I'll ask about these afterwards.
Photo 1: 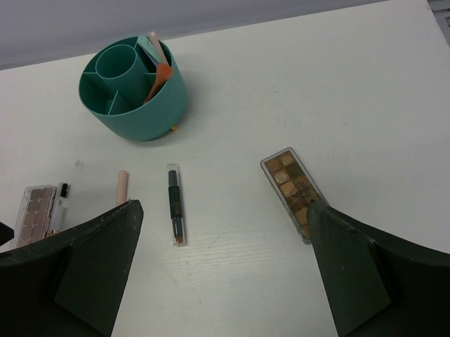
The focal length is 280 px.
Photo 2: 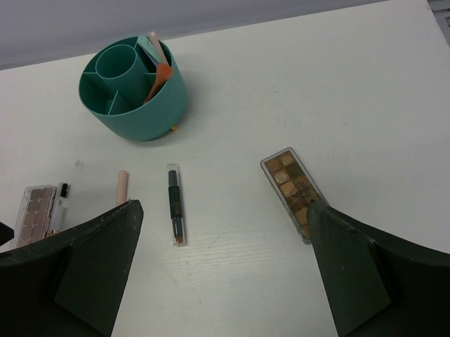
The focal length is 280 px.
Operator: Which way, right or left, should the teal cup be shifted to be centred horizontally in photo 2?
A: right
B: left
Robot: A
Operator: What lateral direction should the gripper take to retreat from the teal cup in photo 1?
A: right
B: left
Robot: A
